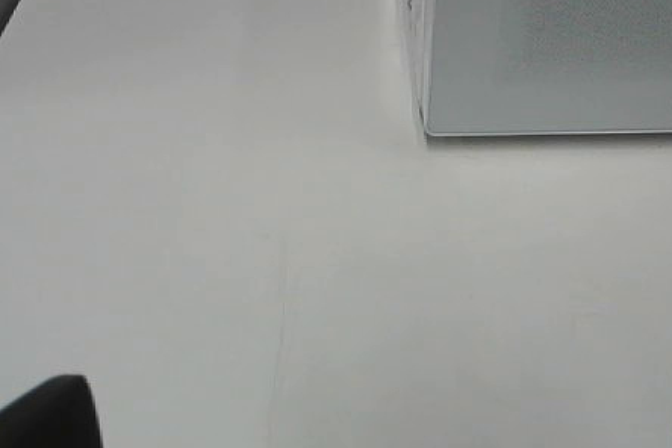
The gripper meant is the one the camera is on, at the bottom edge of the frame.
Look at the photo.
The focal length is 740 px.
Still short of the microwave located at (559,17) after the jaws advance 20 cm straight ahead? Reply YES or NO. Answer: YES
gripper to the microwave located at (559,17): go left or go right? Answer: For the microwave located at (559,17), it's right.
